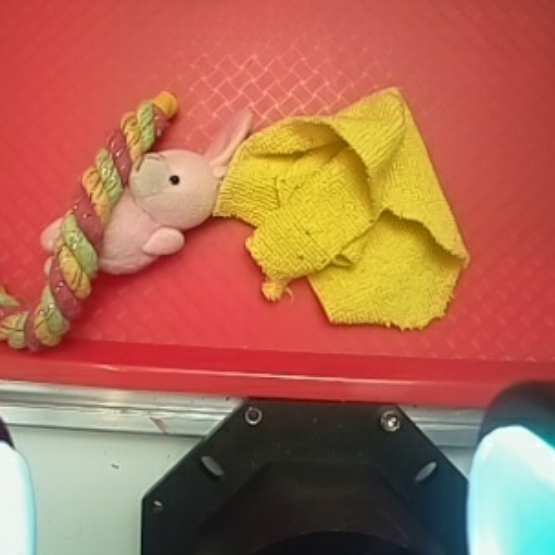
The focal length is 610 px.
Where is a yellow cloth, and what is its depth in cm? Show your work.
Position in the image: (341, 198)
Edges: (295, 117), (379, 322)
Size in pixels = √((379 - 295)² + (322 - 117)²) = 222 px
Real size ≈ 10.1 cm
Depth = focal length × real size / size in pixels = 610 × 10.1 / 222 = 27.8 cm
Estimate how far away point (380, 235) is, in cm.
27.5
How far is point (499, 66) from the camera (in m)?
0.286
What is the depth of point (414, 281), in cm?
27.4
